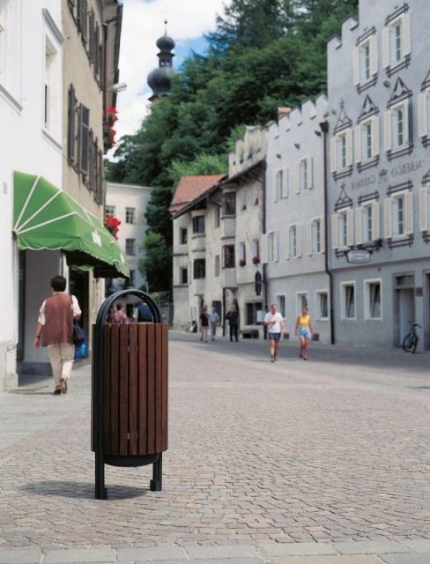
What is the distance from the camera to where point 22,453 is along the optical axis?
25.3 ft

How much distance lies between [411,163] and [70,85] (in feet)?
56.0

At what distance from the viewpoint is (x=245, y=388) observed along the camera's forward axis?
15477 millimetres

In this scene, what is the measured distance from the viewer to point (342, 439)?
28.8ft

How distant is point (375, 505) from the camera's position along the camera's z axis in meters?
5.60

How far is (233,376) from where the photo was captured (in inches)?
734

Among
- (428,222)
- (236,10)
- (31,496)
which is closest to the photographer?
(31,496)

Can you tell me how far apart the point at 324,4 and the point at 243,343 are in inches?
1423

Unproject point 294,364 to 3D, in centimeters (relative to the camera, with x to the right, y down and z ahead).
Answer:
(221, 228, 2444)

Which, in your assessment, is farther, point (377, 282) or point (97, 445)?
point (377, 282)

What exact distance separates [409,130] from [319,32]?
37.6 metres

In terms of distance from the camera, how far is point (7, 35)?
14648 millimetres

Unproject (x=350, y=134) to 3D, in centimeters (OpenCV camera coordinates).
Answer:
(583, -637, 3809)

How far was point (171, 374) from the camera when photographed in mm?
18781

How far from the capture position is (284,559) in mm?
4363

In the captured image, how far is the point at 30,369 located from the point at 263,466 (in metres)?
11.2

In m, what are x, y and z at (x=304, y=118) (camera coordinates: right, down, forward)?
(4.43, -8.09, 43.72)

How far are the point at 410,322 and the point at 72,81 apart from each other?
18473 mm

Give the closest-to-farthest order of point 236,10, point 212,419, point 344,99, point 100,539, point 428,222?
1. point 100,539
2. point 212,419
3. point 428,222
4. point 344,99
5. point 236,10

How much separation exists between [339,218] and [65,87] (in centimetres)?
2232

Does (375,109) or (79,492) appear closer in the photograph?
(79,492)

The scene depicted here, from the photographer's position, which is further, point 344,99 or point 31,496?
point 344,99

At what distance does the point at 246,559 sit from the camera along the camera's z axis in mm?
4352
